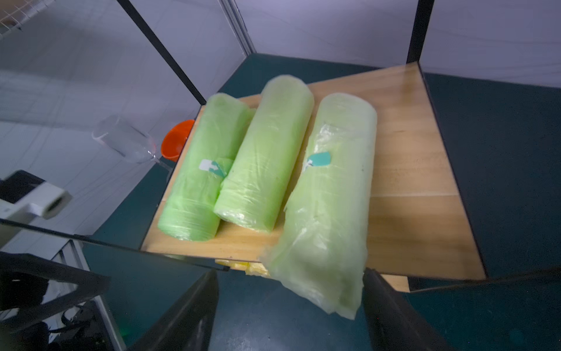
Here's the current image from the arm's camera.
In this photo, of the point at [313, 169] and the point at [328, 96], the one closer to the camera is the point at [313, 169].
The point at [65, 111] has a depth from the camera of 43.8 cm.
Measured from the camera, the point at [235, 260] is 17.3 cm away.
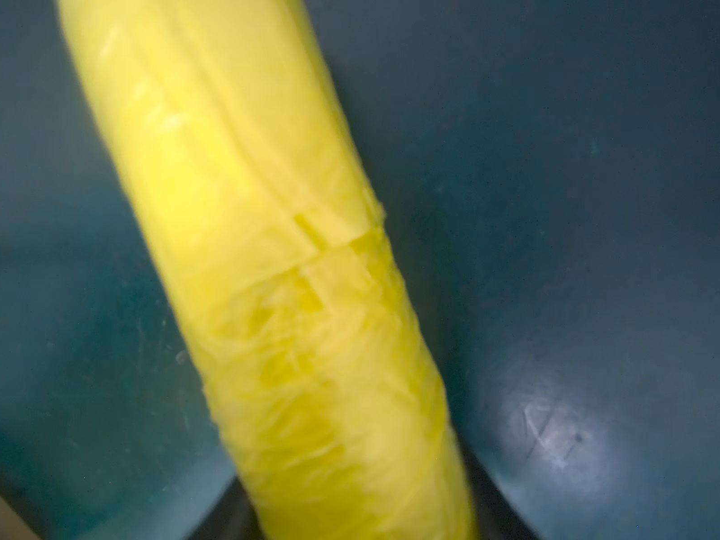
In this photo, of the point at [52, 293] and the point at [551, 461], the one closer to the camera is the point at [551, 461].
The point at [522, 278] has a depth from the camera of 9.2 cm.
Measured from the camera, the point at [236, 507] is 6.7 cm away.
